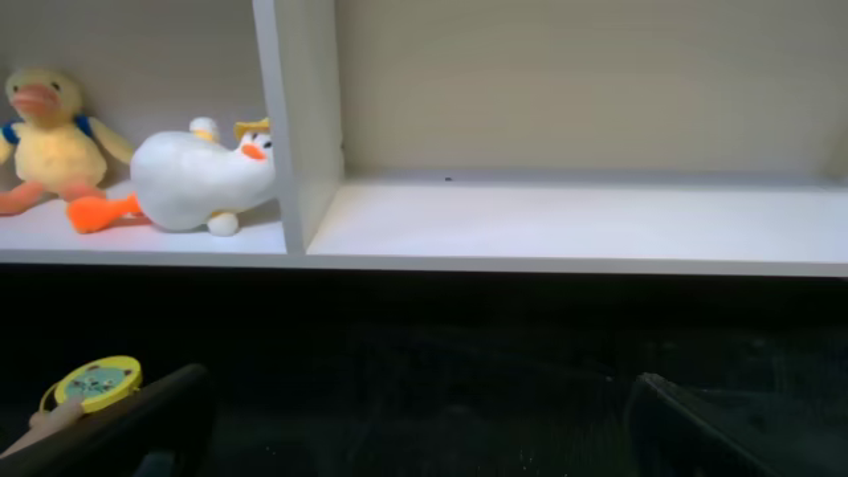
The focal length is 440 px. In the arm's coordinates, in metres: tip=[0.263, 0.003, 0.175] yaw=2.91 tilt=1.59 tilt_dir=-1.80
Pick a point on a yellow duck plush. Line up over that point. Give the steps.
Yellow duck plush: pixel (60, 160)
Spot straight below the gripper: below the image
Error right in the image ≈ -0.308 m
Error up in the image ≈ 0.269 m
Image right, in the arm's axes = (cos(yaw), sin(yaw)) = (cos(2.91), sin(2.91)) = (-0.973, 0.230)
Image up, in the arm's axes = (-sin(yaw), cos(yaw)) = (-0.230, -0.973)
Move = error right · image right + error up · image up = -0.308 · (-0.973, 0.230) + 0.269 · (-0.230, -0.973) = (0.238, -0.333) m
Target = tip + move = (0.263, 0.003) + (0.238, -0.333) = (0.501, -0.330) m
Distance to move = √(0.238² + (-0.333)²) = 0.409 m
Lined up before moving (within 0.02 m)? 0.409 ≥ 0.02, so no
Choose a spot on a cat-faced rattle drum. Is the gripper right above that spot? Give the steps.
Cat-faced rattle drum: pixel (104, 382)
Spot straight below the gripper: below the image
Error right in the image ≈ -0.223 m
Error up in the image ≈ 0.138 m
Image right, in the arm's axes = (cos(yaw), sin(yaw)) = (cos(2.91), sin(2.91)) = (-0.973, 0.230)
Image up, in the arm's axes = (-sin(yaw), cos(yaw)) = (-0.230, -0.973)
Move = error right · image right + error up · image up = -0.223 · (-0.973, 0.230) + 0.138 · (-0.230, -0.973) = (0.185, -0.186) m
Target = tip + move = (0.263, 0.003) + (0.185, -0.186) = (0.448, -0.183) m
Distance to move = √(0.185² + (-0.186)²) = 0.262 m
Lined up (within 0.02 m)? 0.262 ≥ 0.02, so no
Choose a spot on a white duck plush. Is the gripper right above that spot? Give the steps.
White duck plush: pixel (202, 180)
Spot straight below the gripper: below the image
Error right in the image ≈ -0.157 m
Error up in the image ≈ 0.209 m
Image right, in the arm's axes = (cos(yaw), sin(yaw)) = (cos(2.91), sin(2.91)) = (-0.973, 0.230)
Image up, in the arm's axes = (-sin(yaw), cos(yaw)) = (-0.230, -0.973)
Move = error right · image right + error up · image up = -0.157 · (-0.973, 0.230) + 0.209 · (-0.230, -0.973) = (0.105, -0.239) m
Target = tip + move = (0.263, 0.003) + (0.105, -0.239) = (0.368, -0.236) m
Distance to move = √(0.105² + (-0.239)²) = 0.261 m
Lined up (within 0.02 m)? 0.261 ≥ 0.02, so no
